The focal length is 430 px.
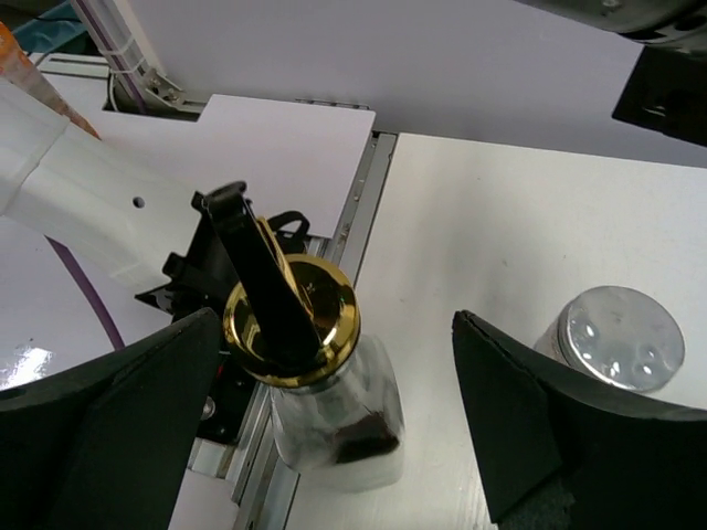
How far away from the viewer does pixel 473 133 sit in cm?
52.8

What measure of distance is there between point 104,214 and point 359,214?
0.879 ft

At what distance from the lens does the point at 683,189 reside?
434 millimetres

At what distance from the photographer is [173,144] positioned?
1.736 feet

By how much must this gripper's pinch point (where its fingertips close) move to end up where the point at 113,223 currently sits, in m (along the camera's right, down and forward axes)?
(-0.123, -0.042, 0.082)

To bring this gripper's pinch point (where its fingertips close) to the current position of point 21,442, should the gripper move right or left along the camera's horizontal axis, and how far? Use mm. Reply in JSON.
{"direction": "left", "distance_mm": 40}

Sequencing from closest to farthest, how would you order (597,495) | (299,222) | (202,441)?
1. (597,495)
2. (202,441)
3. (299,222)

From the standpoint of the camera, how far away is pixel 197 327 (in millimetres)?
128

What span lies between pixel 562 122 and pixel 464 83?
120mm

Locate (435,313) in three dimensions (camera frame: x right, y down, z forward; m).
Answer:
(0.074, 0.038, 0.392)

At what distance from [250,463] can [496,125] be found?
44.3cm

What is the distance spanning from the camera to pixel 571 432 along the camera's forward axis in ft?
0.230

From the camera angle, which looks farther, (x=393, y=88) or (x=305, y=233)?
(x=393, y=88)

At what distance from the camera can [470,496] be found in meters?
0.317

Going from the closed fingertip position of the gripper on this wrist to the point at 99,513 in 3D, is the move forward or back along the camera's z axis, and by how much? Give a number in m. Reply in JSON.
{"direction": "back", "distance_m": 0.069}

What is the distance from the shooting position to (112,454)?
0.272 feet

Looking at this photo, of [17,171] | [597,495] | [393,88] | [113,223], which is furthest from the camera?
[393,88]

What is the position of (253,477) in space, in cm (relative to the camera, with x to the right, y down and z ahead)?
(-7.8, 16.1, 33.5)

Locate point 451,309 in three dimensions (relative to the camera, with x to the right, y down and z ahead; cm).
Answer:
(8.8, 3.5, 39.2)

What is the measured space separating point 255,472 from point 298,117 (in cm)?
39.8

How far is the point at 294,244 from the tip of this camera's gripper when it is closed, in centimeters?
27.2

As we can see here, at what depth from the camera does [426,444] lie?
0.338 m

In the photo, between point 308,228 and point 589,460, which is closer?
point 589,460

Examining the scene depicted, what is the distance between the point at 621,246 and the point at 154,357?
43.3 centimetres

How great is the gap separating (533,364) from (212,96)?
0.577 meters

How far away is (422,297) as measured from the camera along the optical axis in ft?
1.314

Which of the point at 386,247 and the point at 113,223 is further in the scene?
the point at 386,247
